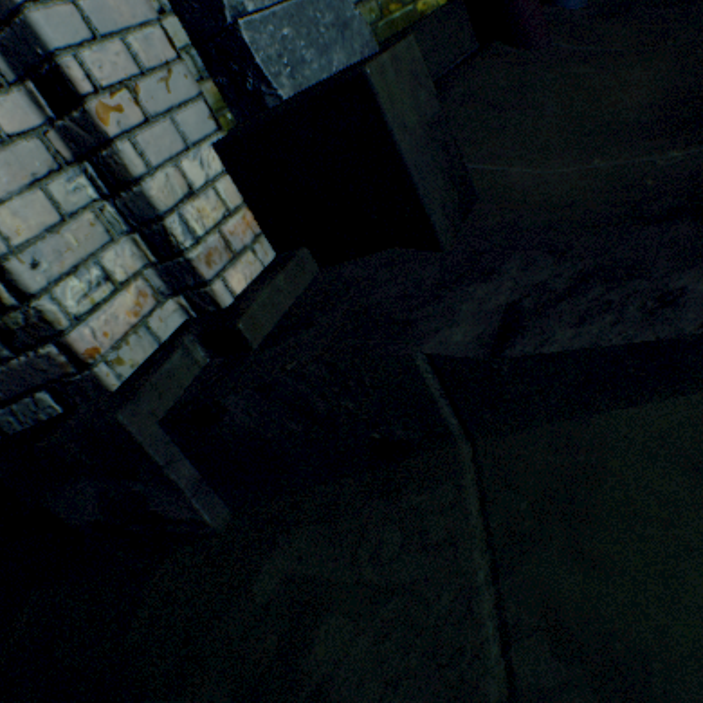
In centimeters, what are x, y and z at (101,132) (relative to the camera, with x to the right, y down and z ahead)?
(-54, -48, 130)

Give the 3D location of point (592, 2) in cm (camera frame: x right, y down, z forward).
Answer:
(128, -184, 300)

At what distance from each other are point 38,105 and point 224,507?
1.00 meters

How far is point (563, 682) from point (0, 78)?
1562mm

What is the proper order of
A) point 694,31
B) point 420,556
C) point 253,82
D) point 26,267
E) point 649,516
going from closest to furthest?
point 649,516
point 420,556
point 26,267
point 253,82
point 694,31

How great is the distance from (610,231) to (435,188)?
1.43 feet

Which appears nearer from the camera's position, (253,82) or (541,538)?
(541,538)

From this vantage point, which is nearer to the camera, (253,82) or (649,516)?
(649,516)

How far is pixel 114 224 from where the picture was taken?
1.44 metres

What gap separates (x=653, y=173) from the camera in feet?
5.03

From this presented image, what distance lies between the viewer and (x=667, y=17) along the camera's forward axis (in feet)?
8.97

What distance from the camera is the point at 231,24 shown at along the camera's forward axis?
5.28ft

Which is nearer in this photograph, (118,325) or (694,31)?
(118,325)

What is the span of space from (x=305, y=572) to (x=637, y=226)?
108 centimetres

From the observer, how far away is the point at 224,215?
153 cm

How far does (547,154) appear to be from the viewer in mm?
1877

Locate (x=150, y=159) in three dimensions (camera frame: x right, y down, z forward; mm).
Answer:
(-464, -446, 1366)

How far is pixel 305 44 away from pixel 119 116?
739mm

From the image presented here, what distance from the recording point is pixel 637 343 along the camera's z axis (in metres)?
1.00

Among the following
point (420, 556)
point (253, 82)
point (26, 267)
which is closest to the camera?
point (420, 556)

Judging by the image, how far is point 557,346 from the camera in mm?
1061

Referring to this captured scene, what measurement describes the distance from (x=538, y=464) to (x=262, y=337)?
70 cm

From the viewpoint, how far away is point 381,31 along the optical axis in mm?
2466
